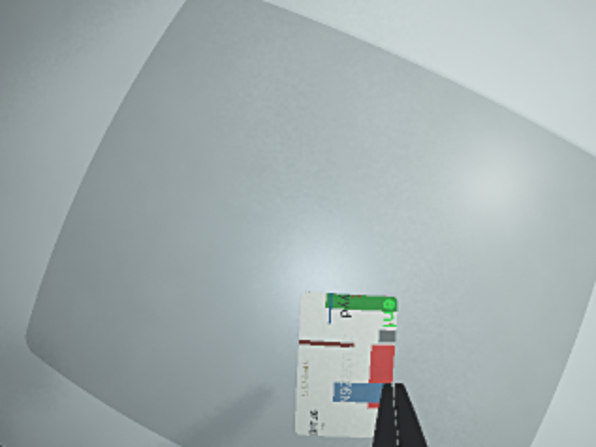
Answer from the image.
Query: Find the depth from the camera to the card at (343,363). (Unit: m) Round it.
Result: 0.23 m
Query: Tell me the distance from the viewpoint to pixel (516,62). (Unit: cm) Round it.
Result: 24 cm
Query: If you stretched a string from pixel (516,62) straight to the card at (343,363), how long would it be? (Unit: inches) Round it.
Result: 9 in
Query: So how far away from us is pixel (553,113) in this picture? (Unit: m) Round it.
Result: 0.24 m
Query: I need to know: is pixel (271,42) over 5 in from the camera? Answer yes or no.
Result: yes
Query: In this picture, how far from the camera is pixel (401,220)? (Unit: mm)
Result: 234 mm
